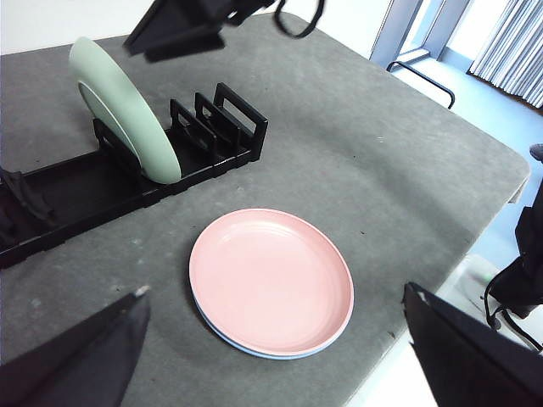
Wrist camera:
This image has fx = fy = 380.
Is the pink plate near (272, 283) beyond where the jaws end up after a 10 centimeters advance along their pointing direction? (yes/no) Yes.
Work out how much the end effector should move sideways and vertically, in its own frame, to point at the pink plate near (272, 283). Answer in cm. 0.8 centimeters left and 19.1 centimeters down.
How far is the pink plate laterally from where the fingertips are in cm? 0.8 centimeters left.
